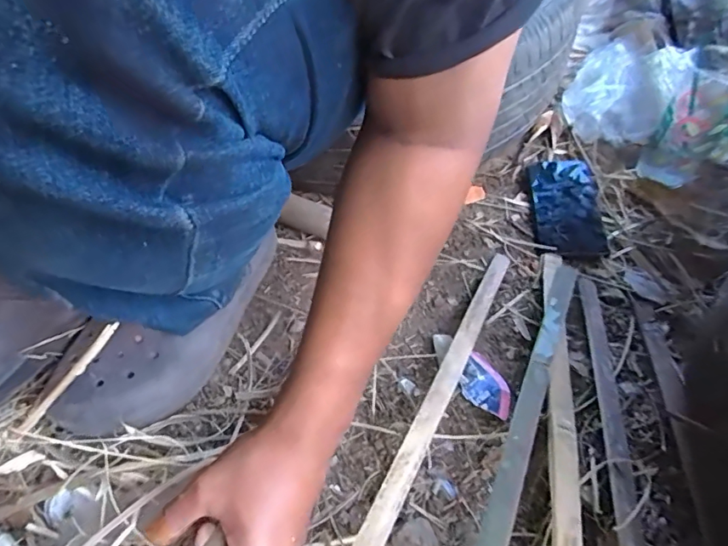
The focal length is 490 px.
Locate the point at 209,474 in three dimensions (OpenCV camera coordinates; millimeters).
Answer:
(-96, 125, 299)

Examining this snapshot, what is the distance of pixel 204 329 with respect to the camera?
0.455 meters

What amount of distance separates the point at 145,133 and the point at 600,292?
0.526 meters

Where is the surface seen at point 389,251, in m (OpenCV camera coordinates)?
(0.015, -0.012, 0.278)

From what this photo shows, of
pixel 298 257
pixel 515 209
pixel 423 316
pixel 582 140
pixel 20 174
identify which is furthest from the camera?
pixel 582 140

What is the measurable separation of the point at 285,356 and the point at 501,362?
20.9cm

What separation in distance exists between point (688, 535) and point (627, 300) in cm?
23.5

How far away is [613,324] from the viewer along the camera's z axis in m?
0.509

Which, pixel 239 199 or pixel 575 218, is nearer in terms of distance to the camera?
pixel 239 199

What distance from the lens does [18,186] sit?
11.7cm

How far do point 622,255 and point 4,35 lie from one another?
61.2 cm

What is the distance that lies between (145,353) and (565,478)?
1.162 feet

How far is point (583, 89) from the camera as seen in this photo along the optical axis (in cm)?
69.0

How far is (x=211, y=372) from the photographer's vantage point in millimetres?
445

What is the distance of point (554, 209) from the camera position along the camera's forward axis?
24.30 inches

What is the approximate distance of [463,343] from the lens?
45.8 centimetres

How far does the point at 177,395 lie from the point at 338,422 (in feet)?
0.590

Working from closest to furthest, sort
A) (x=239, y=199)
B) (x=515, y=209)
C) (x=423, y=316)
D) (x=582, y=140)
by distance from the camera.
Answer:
(x=239, y=199) → (x=423, y=316) → (x=515, y=209) → (x=582, y=140)

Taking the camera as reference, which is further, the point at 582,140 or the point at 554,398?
the point at 582,140

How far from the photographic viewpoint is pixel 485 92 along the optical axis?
0.263 metres

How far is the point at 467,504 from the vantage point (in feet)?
1.236

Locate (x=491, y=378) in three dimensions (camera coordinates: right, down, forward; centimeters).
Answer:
(11.6, 9.7, 45.2)

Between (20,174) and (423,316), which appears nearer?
(20,174)
